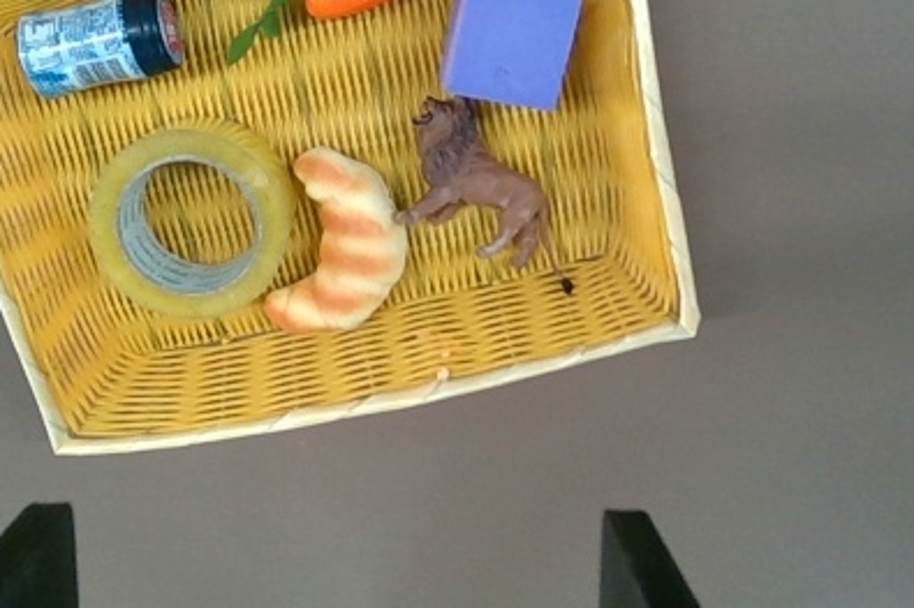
### To drag the striped croissant toy away from the purple block seen at <510, 38>, should I pull it rightward in the picture?
No

### Seen from the wrist camera, should the robot steer its gripper right or left to retreat from the purple block seen at <510, 38>?
Left

### Which is safer from a crop that removes the bottom part of the photo, the purple block seen at <510, 38> or the striped croissant toy?
The purple block

### Would pulling the tape to the left bring it closer to the centre of the photo?
No

### Dragging a cursor across the photo from the left edge to the right edge, which would it pass first, the tape or the striped croissant toy?
The tape

